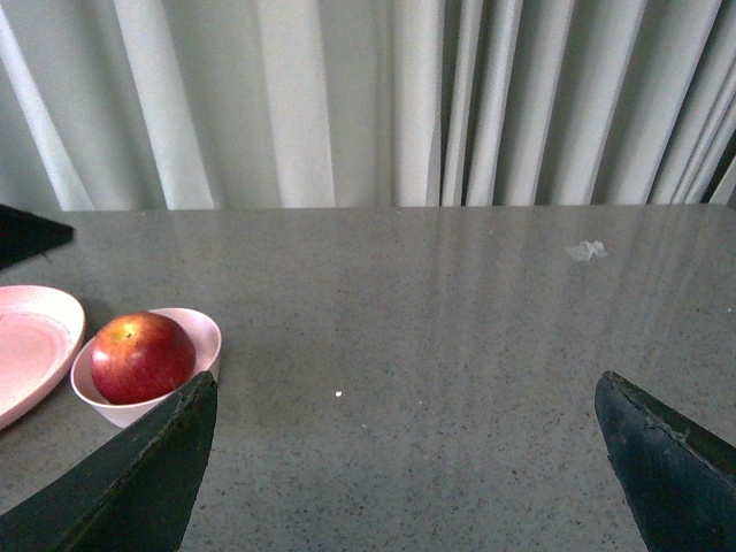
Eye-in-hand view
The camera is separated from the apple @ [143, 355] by 13.7 in.
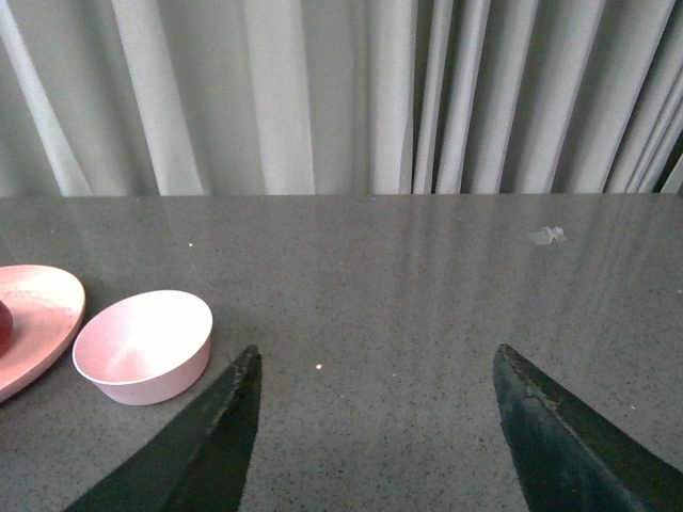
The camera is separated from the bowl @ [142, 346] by 16.7 in.
